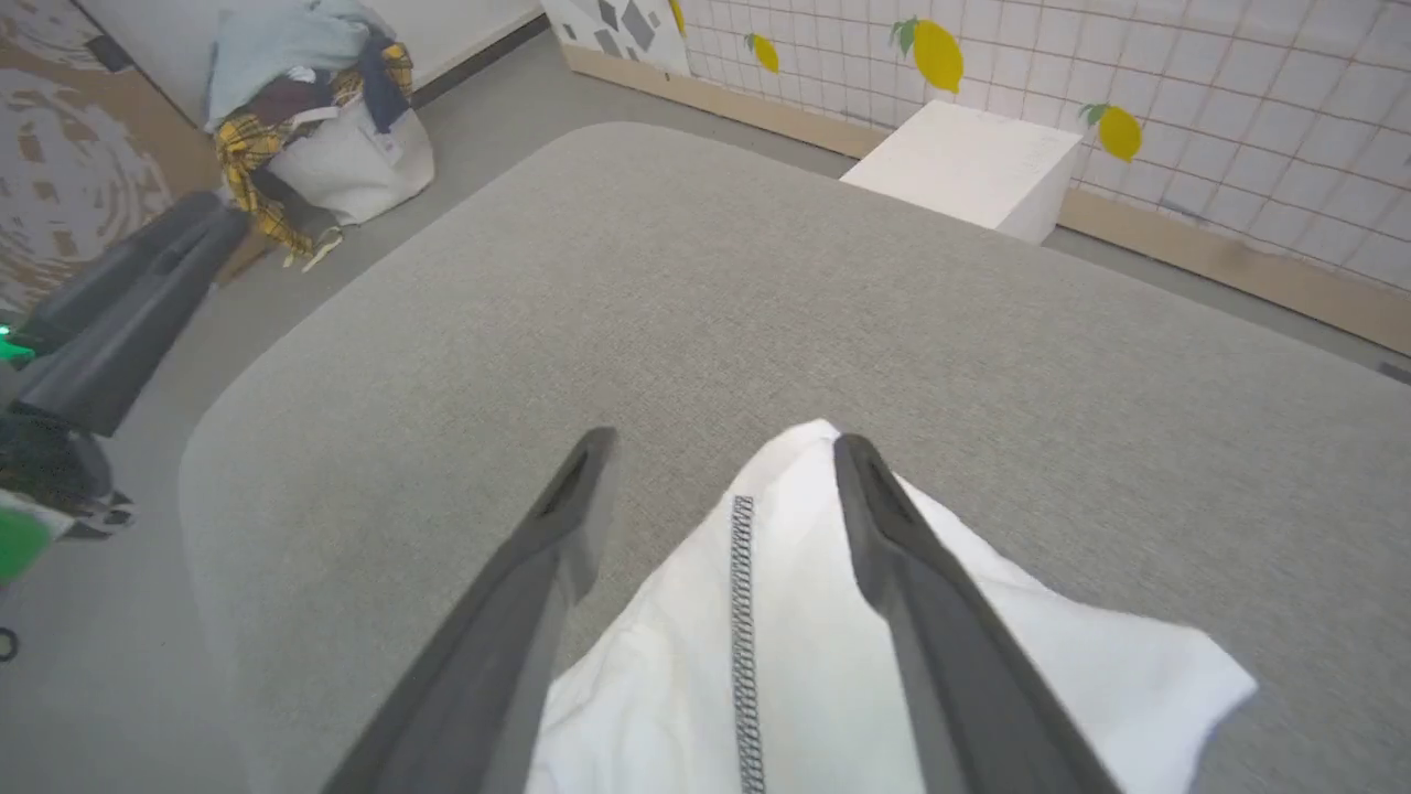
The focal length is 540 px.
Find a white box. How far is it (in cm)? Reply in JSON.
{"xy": [972, 163], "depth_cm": 69.2}
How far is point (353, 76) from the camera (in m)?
1.17
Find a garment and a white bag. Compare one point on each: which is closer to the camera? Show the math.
Garment: pixel (251, 139), depth ~ 106.5 cm
White bag: pixel (355, 169), depth ~ 126.1 cm
Depths: 106.5 < 126.1
Closer: garment
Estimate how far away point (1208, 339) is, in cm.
24.8
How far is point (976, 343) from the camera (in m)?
0.27
